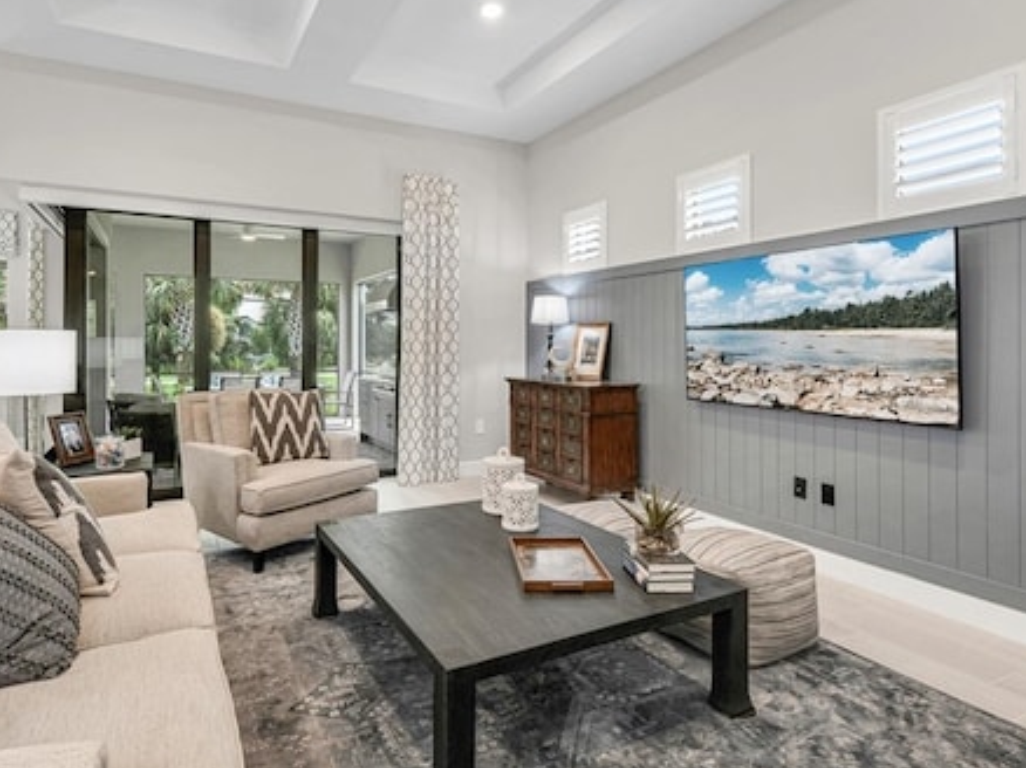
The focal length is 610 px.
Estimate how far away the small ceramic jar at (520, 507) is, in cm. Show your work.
Edge pixels: (520, 474), (520, 533)
Real size ≈ 23.5 cm
Size in the image = 533 − 474 = 59 px
Distance = focal length × real size / size in the image = 610 × 23.5 / 59 = 243.0 cm
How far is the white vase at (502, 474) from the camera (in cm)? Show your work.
Edge pixels: (518, 456), (485, 513)
Real size ≈ 28.1 cm
Size in the image = √((518 − 485)² + (513 − 456)²) = 66 px
Distance = focal length × real size / size in the image = 610 × 28.1 / 66 = 259.7 cm
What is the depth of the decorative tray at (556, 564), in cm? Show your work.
Edge pixels: (515, 564), (604, 564)
Real size ≈ 29.3 cm
Size in the image = 604 − 515 = 89 px
Distance = focal length × real size / size in the image = 610 × 29.3 / 89 = 200.8 cm
